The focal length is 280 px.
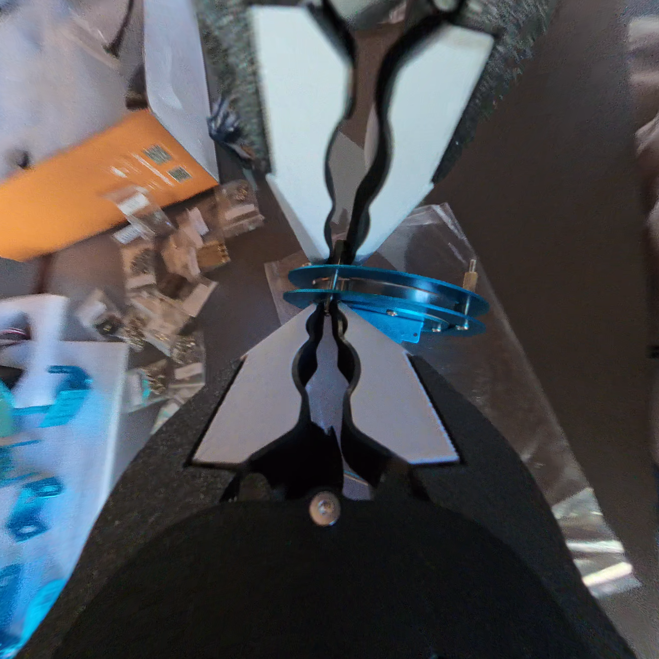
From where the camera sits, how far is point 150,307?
28.5cm

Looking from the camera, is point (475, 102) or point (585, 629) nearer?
point (585, 629)

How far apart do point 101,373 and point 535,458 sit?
1.303 ft

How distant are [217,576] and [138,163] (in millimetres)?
313

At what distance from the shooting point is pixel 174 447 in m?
0.066

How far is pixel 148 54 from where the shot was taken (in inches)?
8.82

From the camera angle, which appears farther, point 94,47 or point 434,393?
point 94,47

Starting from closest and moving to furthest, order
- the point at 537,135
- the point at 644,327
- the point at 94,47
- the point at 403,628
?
1. the point at 403,628
2. the point at 644,327
3. the point at 537,135
4. the point at 94,47

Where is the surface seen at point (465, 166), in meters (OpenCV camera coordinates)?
(0.117, -0.140, 0.237)

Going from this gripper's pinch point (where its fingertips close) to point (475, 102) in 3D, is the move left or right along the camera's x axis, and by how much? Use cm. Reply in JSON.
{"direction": "right", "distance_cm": 4.6}

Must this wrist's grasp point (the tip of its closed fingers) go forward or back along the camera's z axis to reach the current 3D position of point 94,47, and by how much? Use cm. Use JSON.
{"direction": "forward", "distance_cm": 12.6}

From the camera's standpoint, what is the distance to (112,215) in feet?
0.984

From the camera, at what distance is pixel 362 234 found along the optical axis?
12.5 centimetres

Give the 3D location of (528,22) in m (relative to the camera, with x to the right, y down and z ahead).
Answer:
(0.053, -0.081, 0.073)

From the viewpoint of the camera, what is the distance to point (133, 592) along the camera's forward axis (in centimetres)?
4.2

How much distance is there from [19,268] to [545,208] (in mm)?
573

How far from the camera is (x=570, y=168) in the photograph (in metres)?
0.219

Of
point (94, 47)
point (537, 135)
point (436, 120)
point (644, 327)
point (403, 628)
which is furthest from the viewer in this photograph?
point (94, 47)

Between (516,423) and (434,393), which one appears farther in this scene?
(516,423)

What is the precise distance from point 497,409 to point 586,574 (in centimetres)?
11.4

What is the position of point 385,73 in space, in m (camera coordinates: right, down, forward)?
(0.017, -0.079, 0.085)

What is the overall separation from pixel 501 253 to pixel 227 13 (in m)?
0.224

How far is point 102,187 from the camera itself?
0.262 metres

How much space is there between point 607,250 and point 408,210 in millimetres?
195

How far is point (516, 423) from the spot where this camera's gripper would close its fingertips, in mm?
168

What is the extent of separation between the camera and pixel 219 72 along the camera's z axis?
0.250ft

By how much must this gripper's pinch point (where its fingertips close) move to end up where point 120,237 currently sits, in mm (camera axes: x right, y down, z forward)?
(-229, -87, 150)
